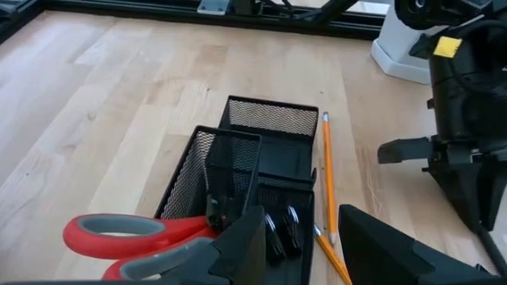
Prompt: Moving the pencil seen at (331, 217) and the scissors seen at (143, 249) only sideways so that one eclipses the other as seen from the camera, which does the eclipsing, the pencil seen at (331, 217) or the scissors seen at (143, 249)? Answer in JSON.
Response: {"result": "the scissors"}

Prompt: If the wrist camera rolled 180 degrees about its lens axis, on which side of the scissors seen at (143, 249) would the pencil seen at (331, 217) appear, right or left? Answer in JSON.
Response: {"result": "left"}

Prompt: Suppose the image is mirrored across its horizontal midline. Is the scissors seen at (143, 249) then right or left of centre? Answer in JSON.
Response: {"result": "left"}

Prompt: Would pulling the pencil seen at (331, 217) to the left bring it closer to the centre of the photo? Answer in JSON.
Response: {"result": "yes"}

